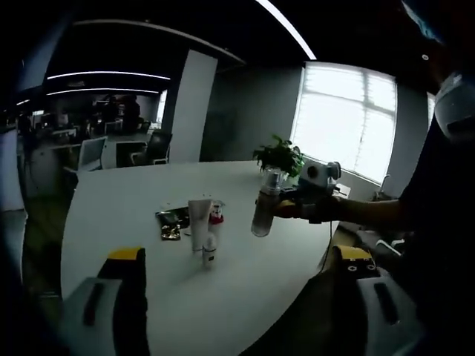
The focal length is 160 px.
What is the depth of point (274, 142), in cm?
281.4
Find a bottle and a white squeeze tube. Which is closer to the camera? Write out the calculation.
Bottle: at (268, 199), depth: about 25.0 cm
White squeeze tube: at (198, 208), depth: about 34.6 cm
Depths: 25.0 < 34.6
Answer: bottle
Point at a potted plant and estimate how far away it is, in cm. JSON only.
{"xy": [284, 156], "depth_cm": 111.6}
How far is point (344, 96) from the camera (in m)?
1.857
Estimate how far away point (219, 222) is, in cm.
38.8
